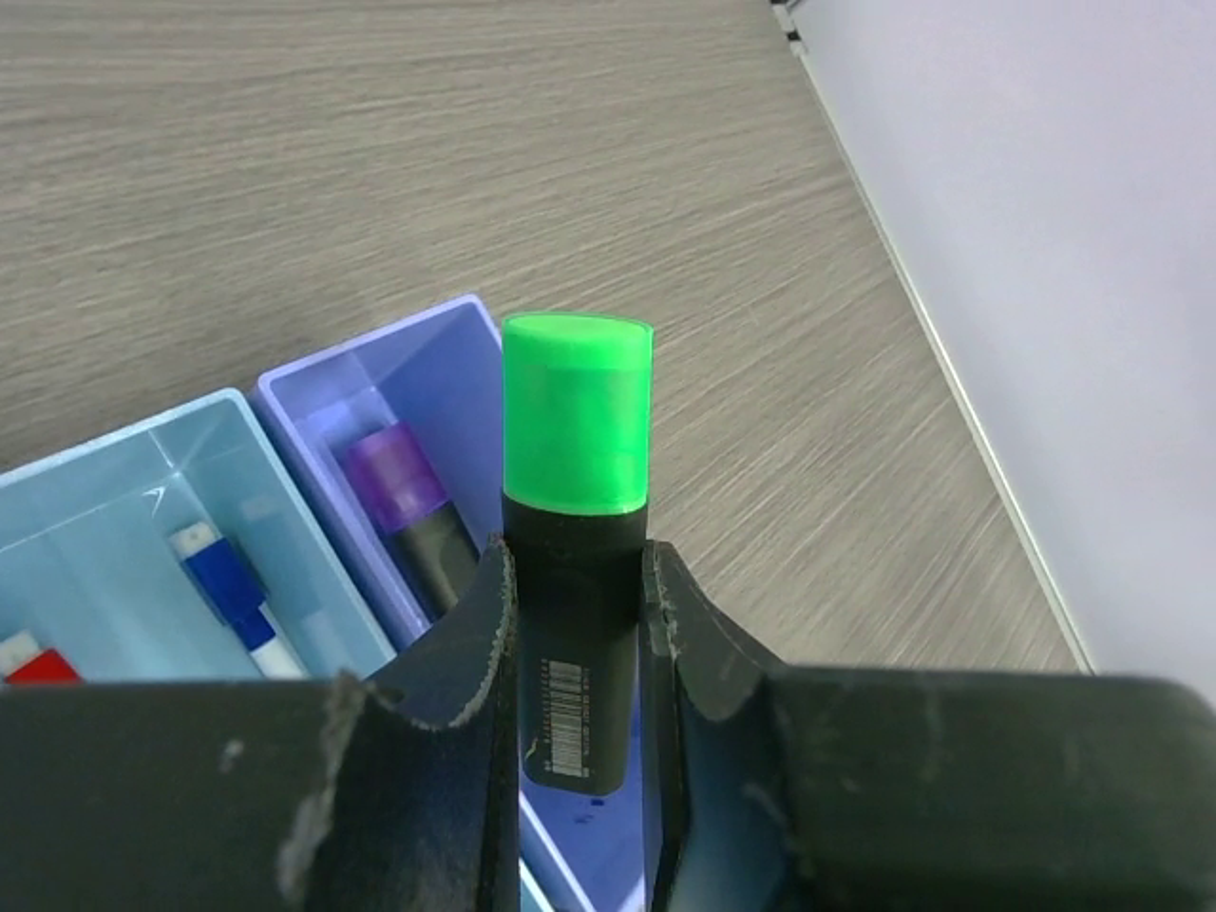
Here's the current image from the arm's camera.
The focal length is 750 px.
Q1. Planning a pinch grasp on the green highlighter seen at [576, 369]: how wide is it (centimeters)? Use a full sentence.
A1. A gripper closing on the green highlighter seen at [576, 369] needs an opening of about 2.3 centimetres.

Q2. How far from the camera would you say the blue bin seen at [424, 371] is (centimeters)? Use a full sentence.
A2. In camera coordinates, the blue bin seen at [424, 371] has a depth of 24.8 centimetres.

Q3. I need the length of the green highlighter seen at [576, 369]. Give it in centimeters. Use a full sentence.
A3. The longest visible dimension of the green highlighter seen at [576, 369] is 8.9 centimetres.

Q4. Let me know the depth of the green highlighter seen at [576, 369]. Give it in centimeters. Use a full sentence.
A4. From the lens, the green highlighter seen at [576, 369] is about 11.9 centimetres away.

